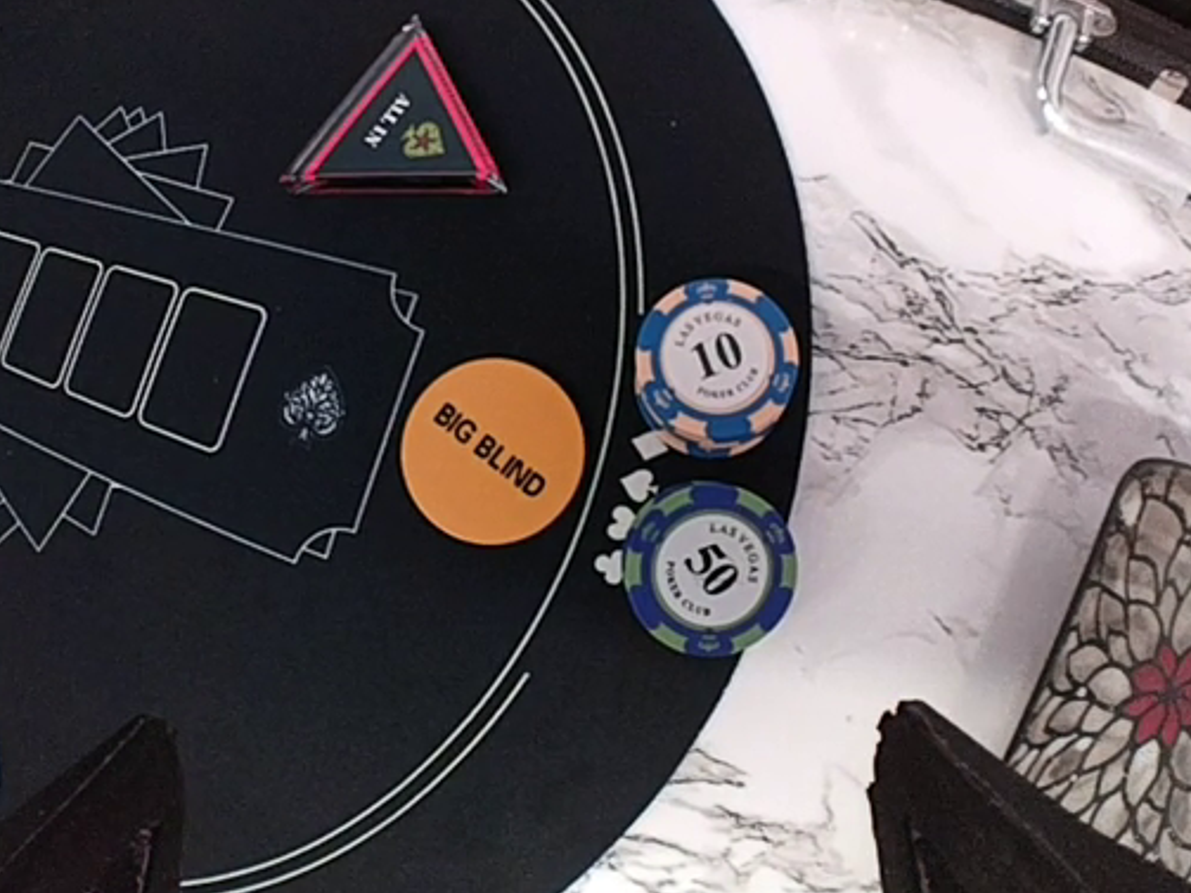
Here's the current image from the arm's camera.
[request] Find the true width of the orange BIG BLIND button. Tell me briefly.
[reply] That'd be about 4.8 centimetres.
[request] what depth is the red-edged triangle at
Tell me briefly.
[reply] Around 23.8 centimetres.
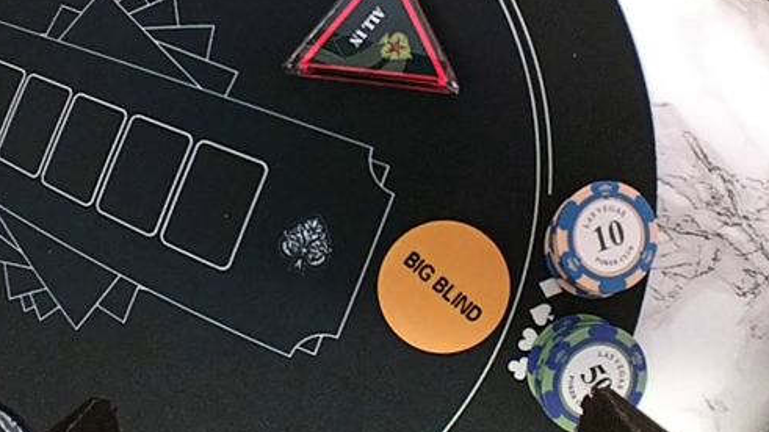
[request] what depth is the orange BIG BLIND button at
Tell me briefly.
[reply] Around 19.3 centimetres.
